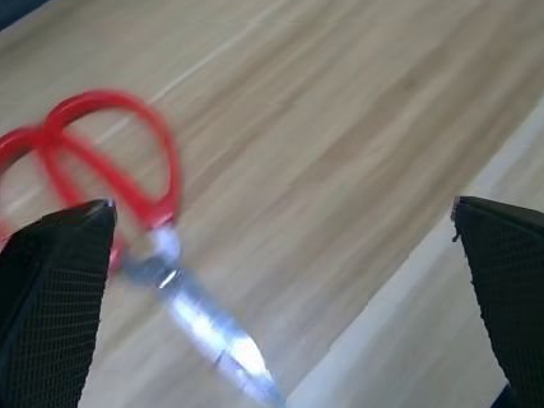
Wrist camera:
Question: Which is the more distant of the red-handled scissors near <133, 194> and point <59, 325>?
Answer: I'd go with the red-handled scissors near <133, 194>.

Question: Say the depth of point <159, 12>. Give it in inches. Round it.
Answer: It's roughly 11 in from the lens.

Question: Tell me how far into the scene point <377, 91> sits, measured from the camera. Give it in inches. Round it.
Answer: 10 in from the camera.

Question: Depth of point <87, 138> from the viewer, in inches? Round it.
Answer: Depth: 9 in.

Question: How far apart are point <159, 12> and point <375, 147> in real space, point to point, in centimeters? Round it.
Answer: It comes to 14 cm.

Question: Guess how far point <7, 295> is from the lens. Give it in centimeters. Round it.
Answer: It's 6 cm away.

